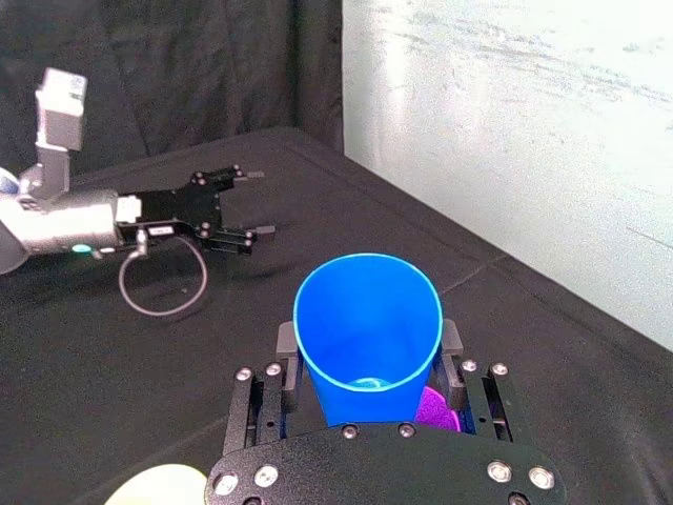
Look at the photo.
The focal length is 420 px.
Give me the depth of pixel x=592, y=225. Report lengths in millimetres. 691mm
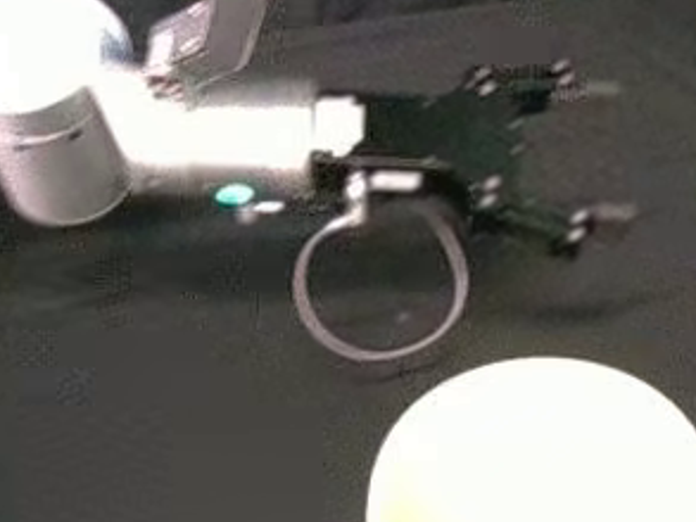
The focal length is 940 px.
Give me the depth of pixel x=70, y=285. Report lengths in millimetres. 564mm
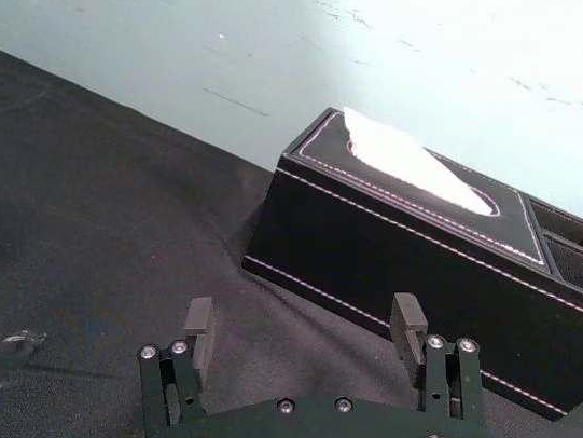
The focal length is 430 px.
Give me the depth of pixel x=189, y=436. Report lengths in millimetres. 118mm
